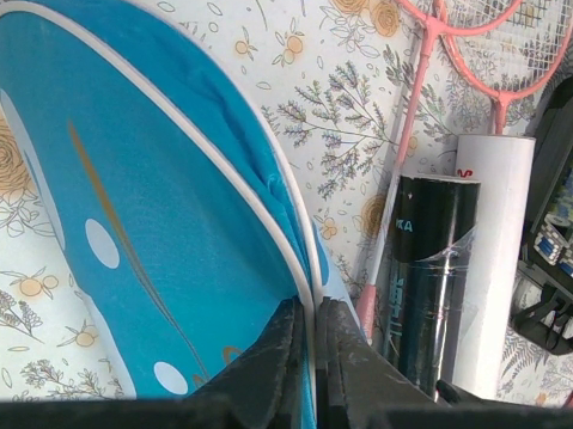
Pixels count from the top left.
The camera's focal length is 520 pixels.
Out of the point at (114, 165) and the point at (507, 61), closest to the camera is the point at (114, 165).
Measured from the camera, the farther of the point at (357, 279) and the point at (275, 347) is the point at (357, 279).
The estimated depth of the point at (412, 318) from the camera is 418 mm.
